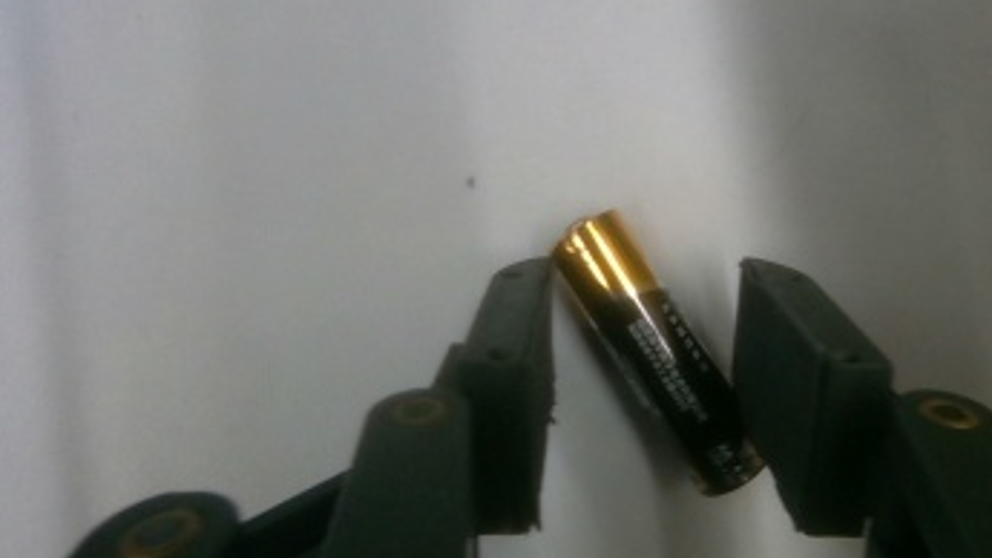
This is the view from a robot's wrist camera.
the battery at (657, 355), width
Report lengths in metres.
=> about 0.013 m
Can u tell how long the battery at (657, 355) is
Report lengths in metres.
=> about 0.050 m
